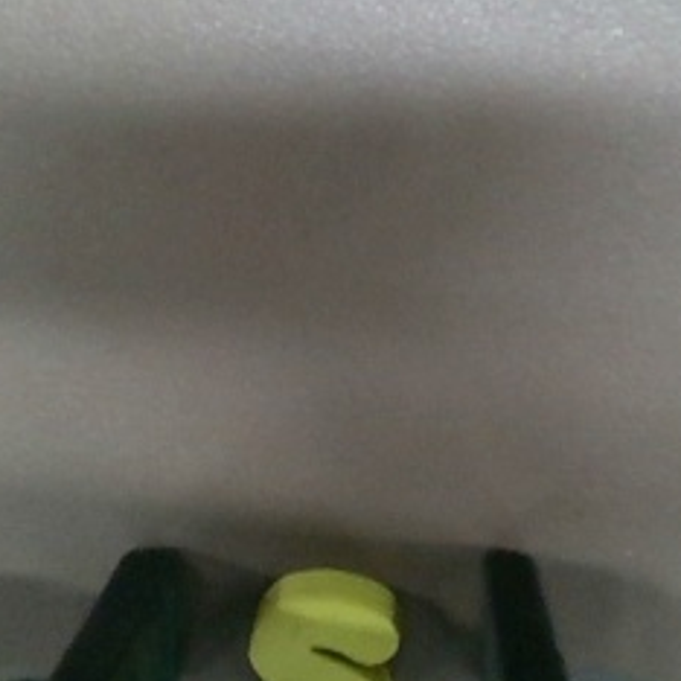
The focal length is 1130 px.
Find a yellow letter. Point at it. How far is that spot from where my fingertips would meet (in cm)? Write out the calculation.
Where the fingertips would meet: at (331, 624), depth: about 16.4 cm
Yellow letter: at (324, 638), depth: about 15.0 cm
Forward = object depth - fingertip depth = 15.0 - 16.4 = -1.4 cm
Right of the fingertips: about 0.0 cm
Down from the fingertips: about -0.3 cm
Total distance = sqrt(forward^2 + right^2 + down^2) = sqrt((-1.4)^2 + 0.0^2 + (-0.3)^2) = 1.4 cm
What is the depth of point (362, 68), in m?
0.15
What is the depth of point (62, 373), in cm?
15.2
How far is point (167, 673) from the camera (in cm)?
15.5
